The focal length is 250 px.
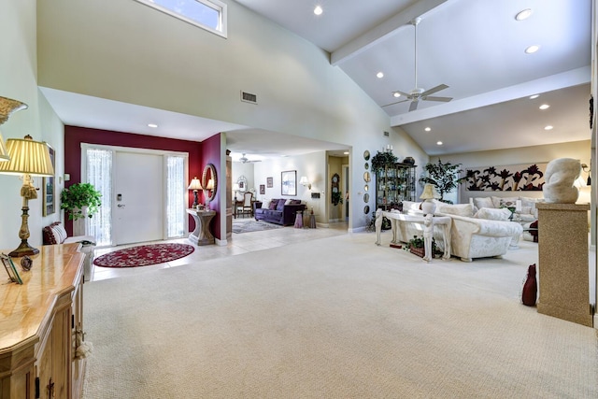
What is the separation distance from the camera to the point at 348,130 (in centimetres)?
735

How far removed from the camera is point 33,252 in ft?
5.25

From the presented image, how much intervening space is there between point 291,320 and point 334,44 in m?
6.46

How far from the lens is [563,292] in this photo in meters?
2.45

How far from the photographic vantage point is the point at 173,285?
129 inches

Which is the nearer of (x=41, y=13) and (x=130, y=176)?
(x=41, y=13)

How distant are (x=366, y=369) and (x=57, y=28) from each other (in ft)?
16.8

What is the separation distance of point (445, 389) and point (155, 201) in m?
6.38

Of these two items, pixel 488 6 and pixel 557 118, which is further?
pixel 557 118

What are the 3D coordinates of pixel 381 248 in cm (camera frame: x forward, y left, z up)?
(537, -174, -102)

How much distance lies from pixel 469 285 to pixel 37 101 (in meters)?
5.94

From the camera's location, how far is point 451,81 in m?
6.45

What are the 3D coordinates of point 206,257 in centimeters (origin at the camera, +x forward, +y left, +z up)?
(466, 168, -106)

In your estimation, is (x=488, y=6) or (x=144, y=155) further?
(x=144, y=155)

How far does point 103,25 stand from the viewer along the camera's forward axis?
357 centimetres

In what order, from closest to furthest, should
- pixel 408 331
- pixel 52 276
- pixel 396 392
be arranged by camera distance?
1. pixel 52 276
2. pixel 396 392
3. pixel 408 331

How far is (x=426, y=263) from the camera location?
4.23m

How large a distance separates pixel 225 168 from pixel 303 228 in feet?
11.1

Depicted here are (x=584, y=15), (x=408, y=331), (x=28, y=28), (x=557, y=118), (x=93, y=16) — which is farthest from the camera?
(x=557, y=118)

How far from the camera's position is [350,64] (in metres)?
6.94

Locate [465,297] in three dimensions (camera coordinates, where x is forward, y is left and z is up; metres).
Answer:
(2.93, -1.92, -1.13)

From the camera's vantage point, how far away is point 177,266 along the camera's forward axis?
4039 mm

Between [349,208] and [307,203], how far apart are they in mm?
2008
